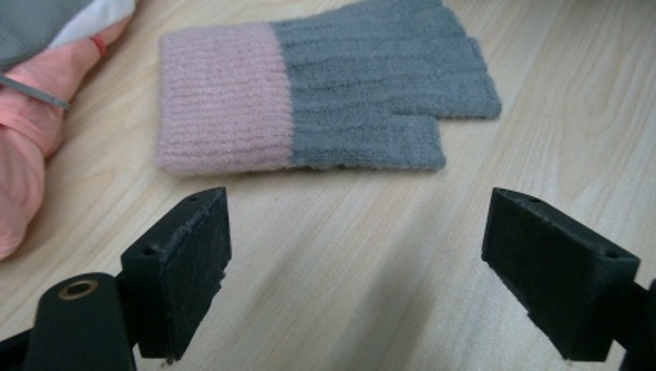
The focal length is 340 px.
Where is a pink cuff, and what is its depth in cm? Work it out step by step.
Position in the image: (223, 101)
Endpoints: (161, 98), (290, 98)
Apparent size = 290 - 161 = 129 px
Physical size ≈ 5.6 cm
Depth = focal length · physical size / apparent size = 340 · 5.6 / 129 = 14.8 cm
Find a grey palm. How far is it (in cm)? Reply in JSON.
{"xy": [375, 87], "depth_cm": 15.5}
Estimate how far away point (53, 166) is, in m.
0.144
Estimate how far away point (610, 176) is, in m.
0.146
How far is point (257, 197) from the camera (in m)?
0.139
